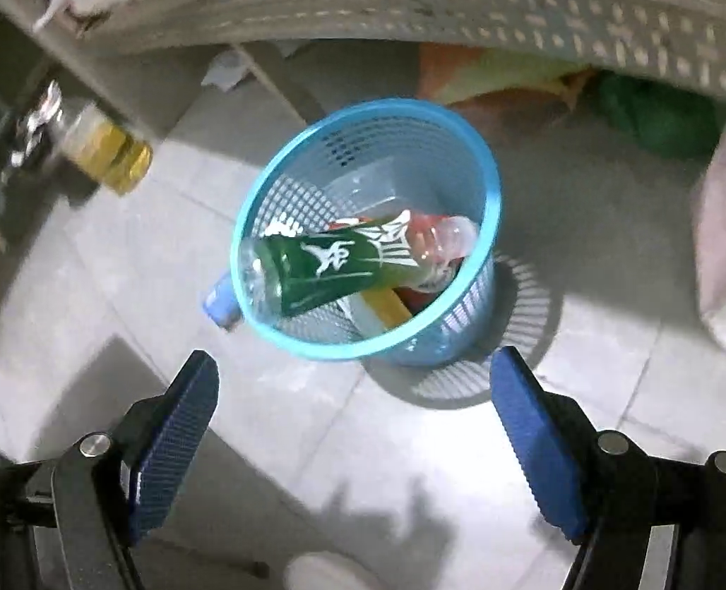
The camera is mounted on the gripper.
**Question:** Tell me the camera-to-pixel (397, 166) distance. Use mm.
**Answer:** Approx. 464 mm.

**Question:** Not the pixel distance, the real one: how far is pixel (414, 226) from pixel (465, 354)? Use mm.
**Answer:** Approx. 204 mm.

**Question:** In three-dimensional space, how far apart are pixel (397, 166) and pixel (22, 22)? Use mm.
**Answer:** Approx. 957 mm.

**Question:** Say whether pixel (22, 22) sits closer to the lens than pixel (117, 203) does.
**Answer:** Yes.

